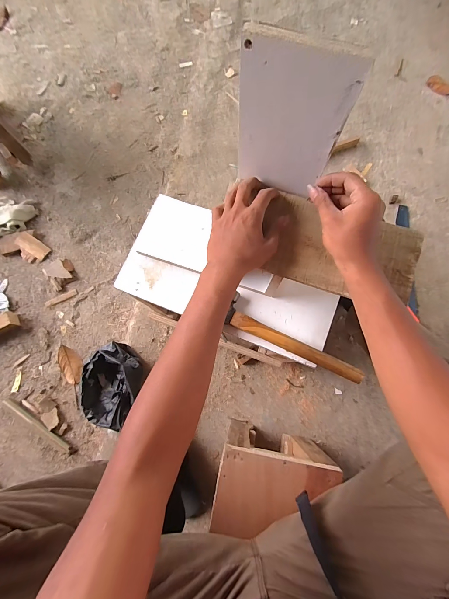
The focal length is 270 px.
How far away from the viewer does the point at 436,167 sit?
0.868 meters

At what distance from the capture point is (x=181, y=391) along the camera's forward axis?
0.284 meters

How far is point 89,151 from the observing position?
937 mm

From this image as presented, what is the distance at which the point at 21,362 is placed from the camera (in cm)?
78.7

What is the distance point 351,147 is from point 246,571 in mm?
1091

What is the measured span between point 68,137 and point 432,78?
50.29 inches

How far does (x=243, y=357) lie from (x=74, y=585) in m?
0.579

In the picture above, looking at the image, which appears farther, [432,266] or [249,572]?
[432,266]

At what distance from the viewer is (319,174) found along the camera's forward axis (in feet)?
1.210

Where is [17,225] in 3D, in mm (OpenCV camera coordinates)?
(-660, -236, 862)

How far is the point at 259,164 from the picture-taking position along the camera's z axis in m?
0.389

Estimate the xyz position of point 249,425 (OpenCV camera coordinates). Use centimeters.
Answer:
(6.4, 32.5, 70.0)

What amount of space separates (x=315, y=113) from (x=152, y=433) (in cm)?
37.4

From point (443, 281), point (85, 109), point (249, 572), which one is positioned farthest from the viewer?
point (85, 109)

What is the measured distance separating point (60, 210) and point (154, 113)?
0.473 m

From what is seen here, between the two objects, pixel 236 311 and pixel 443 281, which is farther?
pixel 443 281

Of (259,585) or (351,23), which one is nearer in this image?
(259,585)

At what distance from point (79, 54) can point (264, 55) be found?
119.2 centimetres

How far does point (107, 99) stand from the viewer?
3.211 feet

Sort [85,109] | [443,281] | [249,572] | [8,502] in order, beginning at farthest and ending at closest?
[85,109]
[443,281]
[249,572]
[8,502]

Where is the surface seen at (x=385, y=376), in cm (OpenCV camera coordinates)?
(19.4, 9.2, 32.7)

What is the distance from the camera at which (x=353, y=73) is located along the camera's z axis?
9.57 inches

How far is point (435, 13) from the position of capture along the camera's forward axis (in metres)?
0.994
